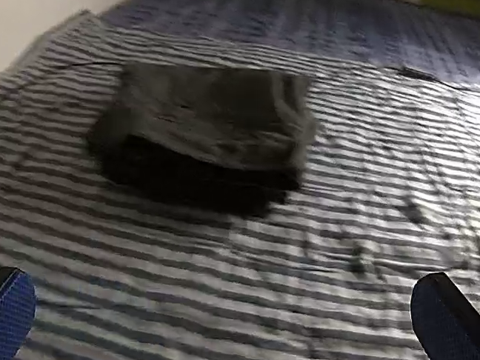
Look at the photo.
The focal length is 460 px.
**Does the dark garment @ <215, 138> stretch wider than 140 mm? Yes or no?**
Yes

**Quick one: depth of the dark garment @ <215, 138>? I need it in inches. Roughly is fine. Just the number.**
21

